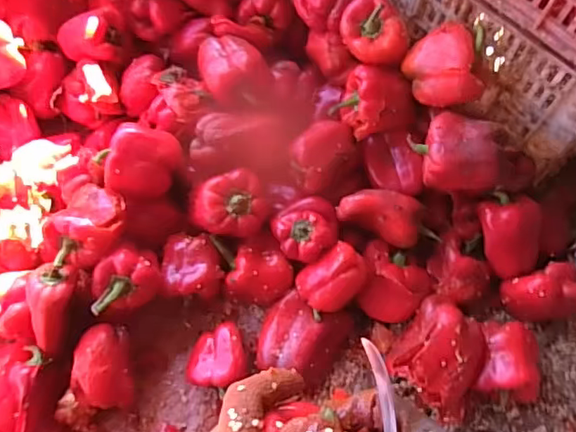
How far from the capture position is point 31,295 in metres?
0.666

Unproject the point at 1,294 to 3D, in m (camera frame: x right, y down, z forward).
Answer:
(-0.367, 0.100, 0.700)

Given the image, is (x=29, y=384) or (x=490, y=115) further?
(x=490, y=115)

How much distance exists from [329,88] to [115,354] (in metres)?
0.477

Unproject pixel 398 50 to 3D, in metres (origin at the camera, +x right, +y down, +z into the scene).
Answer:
(0.147, -0.221, 0.724)

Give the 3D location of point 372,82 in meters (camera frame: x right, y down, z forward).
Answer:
(0.113, -0.180, 0.732)

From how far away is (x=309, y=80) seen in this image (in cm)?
82.8

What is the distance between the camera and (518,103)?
75.1 centimetres

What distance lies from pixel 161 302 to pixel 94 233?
0.508 feet

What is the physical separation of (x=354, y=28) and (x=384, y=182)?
219 millimetres

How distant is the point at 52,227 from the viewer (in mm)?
679

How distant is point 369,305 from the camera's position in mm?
756

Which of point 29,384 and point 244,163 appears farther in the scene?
point 244,163

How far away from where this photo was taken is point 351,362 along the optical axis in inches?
29.75

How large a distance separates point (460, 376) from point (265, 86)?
462 millimetres

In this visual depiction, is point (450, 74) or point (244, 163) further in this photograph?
point (244, 163)

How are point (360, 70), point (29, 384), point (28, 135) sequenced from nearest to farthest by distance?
1. point (29, 384)
2. point (360, 70)
3. point (28, 135)

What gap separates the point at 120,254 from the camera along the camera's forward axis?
683mm

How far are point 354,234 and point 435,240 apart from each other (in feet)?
0.371

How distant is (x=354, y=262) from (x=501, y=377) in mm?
228

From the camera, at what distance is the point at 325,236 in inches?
28.80

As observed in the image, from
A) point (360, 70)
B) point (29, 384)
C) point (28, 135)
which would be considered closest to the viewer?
point (29, 384)

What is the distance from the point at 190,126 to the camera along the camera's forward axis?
0.783m
